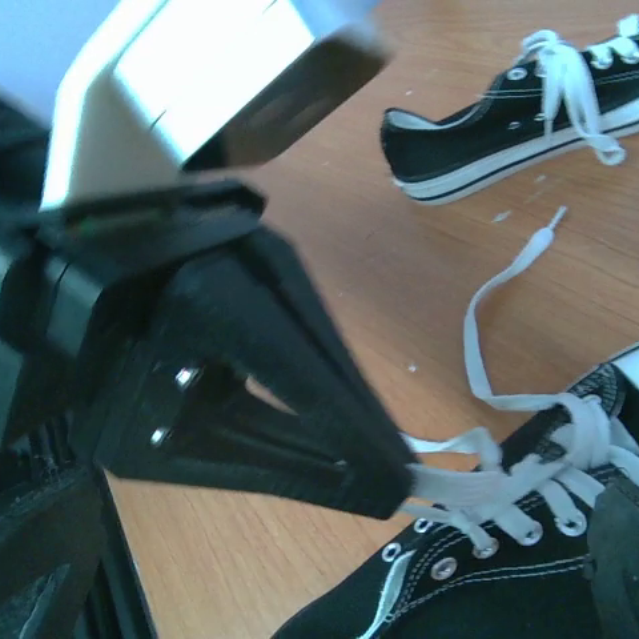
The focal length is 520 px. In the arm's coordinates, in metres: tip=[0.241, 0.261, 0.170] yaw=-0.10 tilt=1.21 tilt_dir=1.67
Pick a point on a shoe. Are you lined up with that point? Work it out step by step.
Shoe: at (565, 99)
Spot straight below the gripper: (516, 627)
Error right in the picture ≈ 0.088 m
Error up in the picture ≈ 0.273 m
Picture right, in the arm's axes = (cos(yaw), sin(yaw)) = (cos(-0.10), sin(-0.10)) = (0.995, -0.100)
Picture up, in the arm's axes = (-sin(yaw), cos(yaw)) = (0.100, 0.995)
Move = error right × picture right + error up × picture up = 0.088 × (0.995, -0.100) + 0.273 × (0.100, 0.995) = (0.115, 0.263) m
Goal = tip + move = (0.241, 0.261) + (0.115, 0.263) = (0.356, 0.524) m
Length of the move = √(0.115² + 0.263²) = 0.287 m
Lined up (within 0.02 m)? 0.287 ≥ 0.02, so no
